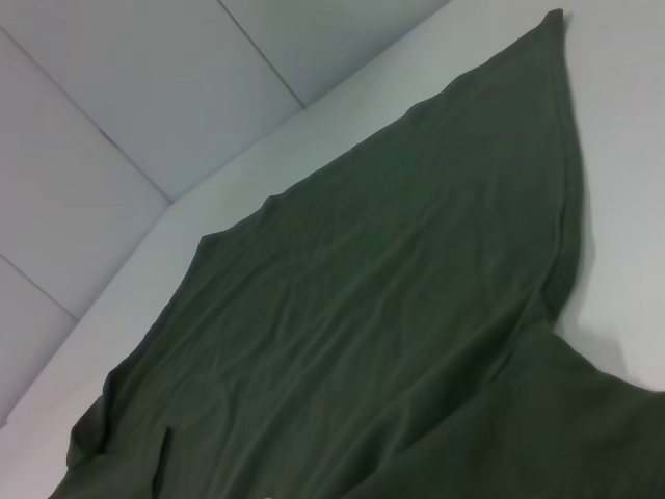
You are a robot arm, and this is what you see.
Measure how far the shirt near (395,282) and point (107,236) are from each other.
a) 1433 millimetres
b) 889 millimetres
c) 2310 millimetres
b)
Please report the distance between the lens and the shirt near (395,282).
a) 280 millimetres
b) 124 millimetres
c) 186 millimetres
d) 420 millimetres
d)
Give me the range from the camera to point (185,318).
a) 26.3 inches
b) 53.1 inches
a)
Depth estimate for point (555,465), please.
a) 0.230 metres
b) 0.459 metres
a)
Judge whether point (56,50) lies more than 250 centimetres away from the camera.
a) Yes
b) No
b)
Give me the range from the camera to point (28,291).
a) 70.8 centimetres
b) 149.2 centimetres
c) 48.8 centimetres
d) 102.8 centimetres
d)
